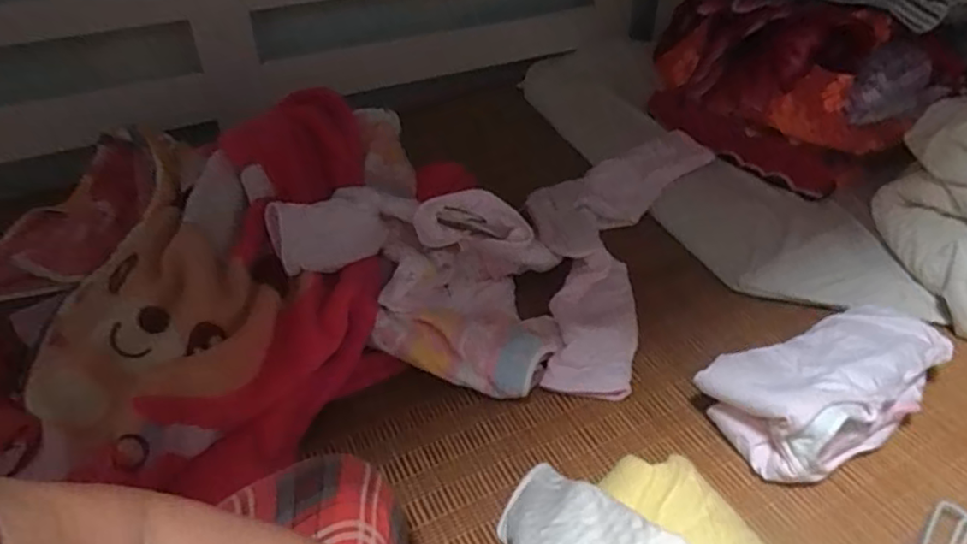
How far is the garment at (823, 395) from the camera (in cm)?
67.8
